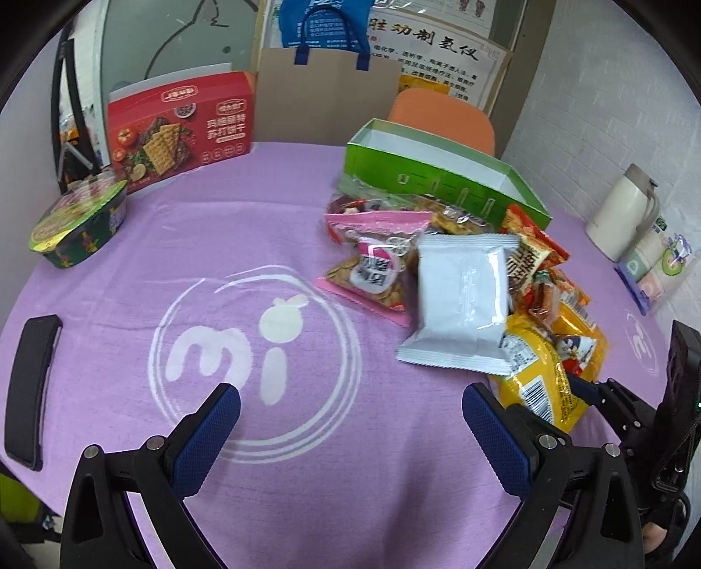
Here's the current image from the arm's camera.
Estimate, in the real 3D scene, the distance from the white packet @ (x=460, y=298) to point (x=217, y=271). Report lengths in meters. ~0.189m
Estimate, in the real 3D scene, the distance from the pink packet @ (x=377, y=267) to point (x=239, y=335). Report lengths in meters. ~0.106m
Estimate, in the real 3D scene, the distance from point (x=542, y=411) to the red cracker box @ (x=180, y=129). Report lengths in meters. ~0.507m
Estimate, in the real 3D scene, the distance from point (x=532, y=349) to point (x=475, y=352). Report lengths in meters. ~0.050m
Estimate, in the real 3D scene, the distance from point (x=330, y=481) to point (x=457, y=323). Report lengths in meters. ~0.120m
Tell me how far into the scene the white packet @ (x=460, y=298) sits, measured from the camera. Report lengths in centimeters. ~16.0cm
